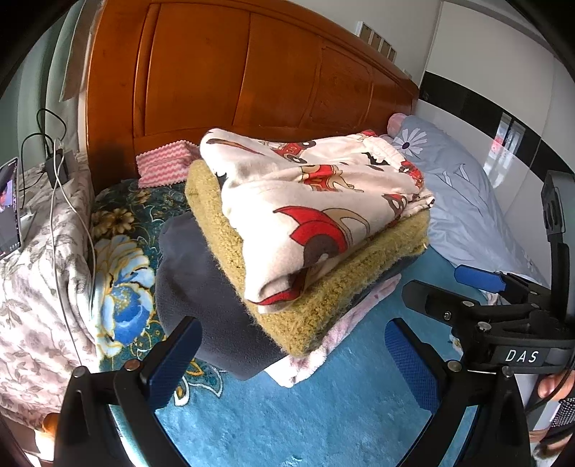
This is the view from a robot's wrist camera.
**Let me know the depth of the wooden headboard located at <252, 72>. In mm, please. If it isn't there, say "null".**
507 mm

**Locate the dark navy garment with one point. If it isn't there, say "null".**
<201, 287>

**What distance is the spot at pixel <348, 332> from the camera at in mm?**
309 mm

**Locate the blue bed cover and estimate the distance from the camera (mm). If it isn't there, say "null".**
<288, 413>, 208 mm

